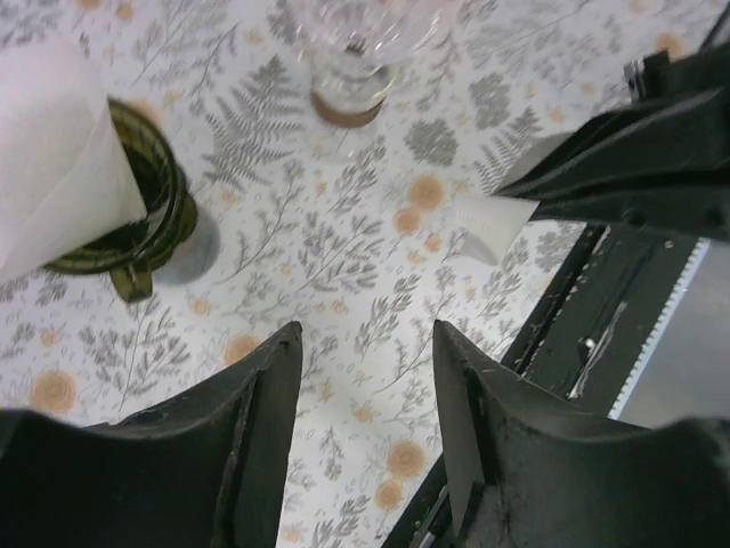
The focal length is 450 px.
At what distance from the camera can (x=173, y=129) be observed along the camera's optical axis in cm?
46.3

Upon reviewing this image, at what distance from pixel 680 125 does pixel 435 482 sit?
432 millimetres

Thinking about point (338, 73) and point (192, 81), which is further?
point (192, 81)

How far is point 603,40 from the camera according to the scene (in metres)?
0.559

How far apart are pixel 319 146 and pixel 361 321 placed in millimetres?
195

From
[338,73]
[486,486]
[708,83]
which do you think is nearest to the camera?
[486,486]

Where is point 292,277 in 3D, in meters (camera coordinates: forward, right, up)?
(0.471, -0.083, -0.003)

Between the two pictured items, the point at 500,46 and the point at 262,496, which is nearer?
the point at 262,496

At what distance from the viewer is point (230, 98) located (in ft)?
1.561

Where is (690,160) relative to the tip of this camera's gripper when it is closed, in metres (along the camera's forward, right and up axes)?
(0.000, 0.110, 0.058)

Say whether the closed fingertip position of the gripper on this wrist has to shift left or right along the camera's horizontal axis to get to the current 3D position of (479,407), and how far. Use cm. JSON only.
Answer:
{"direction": "right", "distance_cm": 2.3}

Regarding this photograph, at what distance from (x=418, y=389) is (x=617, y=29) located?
0.517 meters

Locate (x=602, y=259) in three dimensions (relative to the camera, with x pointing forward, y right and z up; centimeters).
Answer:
(52.9, 27.5, 1.9)

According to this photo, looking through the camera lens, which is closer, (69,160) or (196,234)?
(69,160)

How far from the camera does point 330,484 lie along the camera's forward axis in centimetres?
46.0

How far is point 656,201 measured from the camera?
16.8 centimetres

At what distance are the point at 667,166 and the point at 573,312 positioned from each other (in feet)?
1.284

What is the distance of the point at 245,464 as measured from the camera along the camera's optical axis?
0.081m

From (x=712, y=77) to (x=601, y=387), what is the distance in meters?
0.438

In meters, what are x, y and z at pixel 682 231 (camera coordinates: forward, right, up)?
(0.163, 0.115, 0.016)

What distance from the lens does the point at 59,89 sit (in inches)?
9.05

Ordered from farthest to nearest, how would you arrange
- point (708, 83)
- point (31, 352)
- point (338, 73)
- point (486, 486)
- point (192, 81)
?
1. point (192, 81)
2. point (31, 352)
3. point (338, 73)
4. point (708, 83)
5. point (486, 486)

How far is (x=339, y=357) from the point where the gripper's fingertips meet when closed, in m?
0.331

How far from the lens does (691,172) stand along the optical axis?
156 millimetres

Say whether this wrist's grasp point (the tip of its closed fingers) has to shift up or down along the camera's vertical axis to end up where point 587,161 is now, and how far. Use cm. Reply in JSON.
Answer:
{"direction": "up", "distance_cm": 6.7}

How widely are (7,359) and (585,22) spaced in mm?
746

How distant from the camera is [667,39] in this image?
575mm
